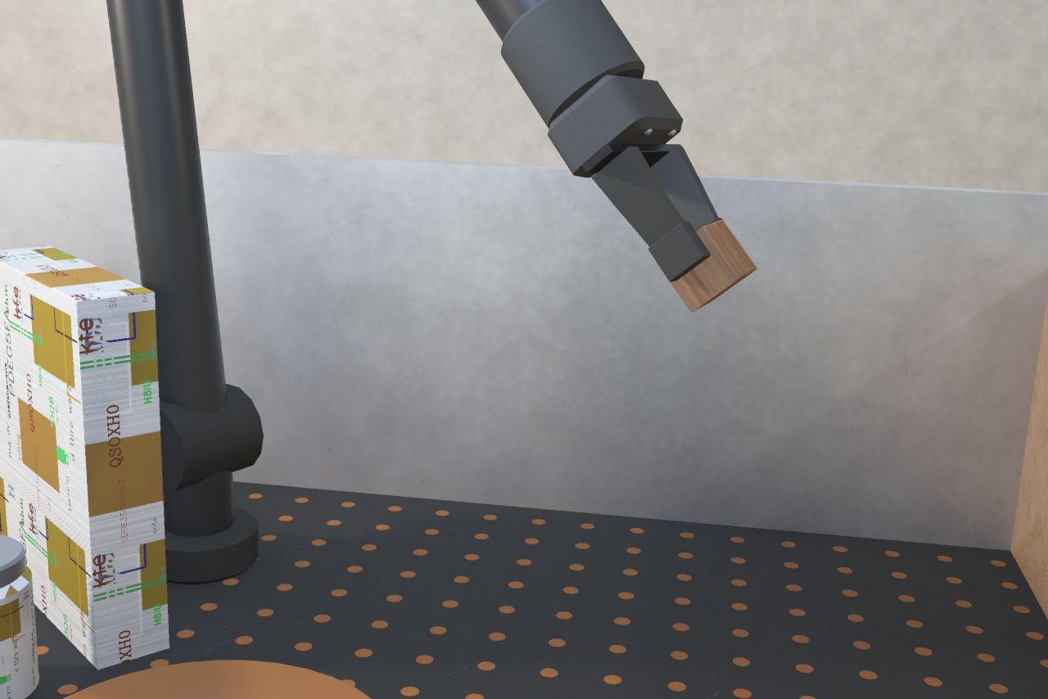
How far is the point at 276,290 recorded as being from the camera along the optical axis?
1211 millimetres

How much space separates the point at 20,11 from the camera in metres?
2.879

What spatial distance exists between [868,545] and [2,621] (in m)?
0.740

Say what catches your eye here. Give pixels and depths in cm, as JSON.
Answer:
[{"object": "box", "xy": [83, 450], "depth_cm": 86.2}]

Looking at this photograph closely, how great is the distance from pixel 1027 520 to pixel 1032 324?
0.173 metres

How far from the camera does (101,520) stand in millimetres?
880

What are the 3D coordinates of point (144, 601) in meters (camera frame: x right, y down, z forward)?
(-0.274, 0.182, 0.915)

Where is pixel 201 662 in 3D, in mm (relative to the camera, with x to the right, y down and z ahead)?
(-220, 214, 868)

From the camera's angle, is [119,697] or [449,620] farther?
[449,620]

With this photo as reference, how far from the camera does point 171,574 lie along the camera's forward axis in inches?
40.84

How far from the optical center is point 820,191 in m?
1.112

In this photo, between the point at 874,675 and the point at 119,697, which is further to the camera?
the point at 874,675

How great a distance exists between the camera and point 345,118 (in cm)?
294.4

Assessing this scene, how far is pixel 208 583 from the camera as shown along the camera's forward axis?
3.429 feet

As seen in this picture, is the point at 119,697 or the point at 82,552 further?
the point at 82,552

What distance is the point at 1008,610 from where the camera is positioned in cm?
104.9

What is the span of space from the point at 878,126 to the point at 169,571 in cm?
232.8

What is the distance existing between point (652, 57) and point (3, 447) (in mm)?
2169
